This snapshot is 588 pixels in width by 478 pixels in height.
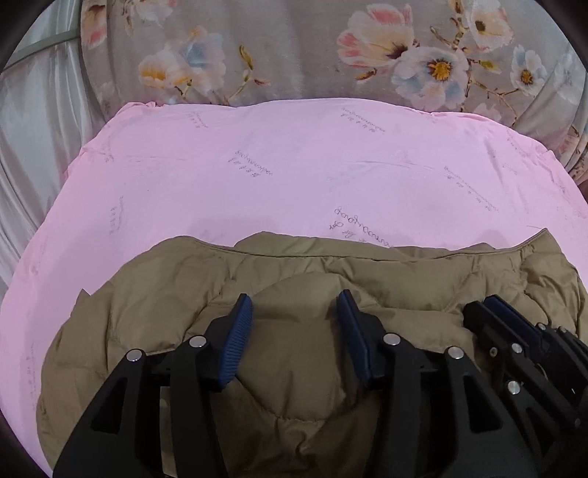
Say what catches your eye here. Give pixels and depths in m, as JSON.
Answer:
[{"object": "tan padded jacket", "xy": [301, 331], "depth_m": 0.106}, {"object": "pink sheet", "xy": [294, 177], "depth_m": 0.298}, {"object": "floral quilt", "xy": [294, 55], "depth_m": 0.387}]

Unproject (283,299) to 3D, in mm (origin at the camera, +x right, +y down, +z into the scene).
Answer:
(-5, 33, 122)

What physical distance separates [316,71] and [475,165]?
1.311ft

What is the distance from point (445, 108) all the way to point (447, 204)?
0.414 m

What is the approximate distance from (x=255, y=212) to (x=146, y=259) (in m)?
0.141

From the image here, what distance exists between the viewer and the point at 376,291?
12.5 centimetres

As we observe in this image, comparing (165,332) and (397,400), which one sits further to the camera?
(165,332)

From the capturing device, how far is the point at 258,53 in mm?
383

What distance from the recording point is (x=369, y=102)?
1.432 feet

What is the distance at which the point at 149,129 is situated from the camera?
1.246ft

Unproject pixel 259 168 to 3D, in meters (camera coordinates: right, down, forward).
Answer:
(-0.050, -0.104, 0.318)

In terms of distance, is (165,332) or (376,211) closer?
(165,332)

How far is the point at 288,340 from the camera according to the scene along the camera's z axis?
0.103 metres

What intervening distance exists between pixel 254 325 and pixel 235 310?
0.021 meters

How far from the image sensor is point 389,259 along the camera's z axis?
14.4 centimetres

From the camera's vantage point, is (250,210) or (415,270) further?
(250,210)

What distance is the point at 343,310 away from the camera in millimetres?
104

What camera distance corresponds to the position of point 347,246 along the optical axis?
0.158m
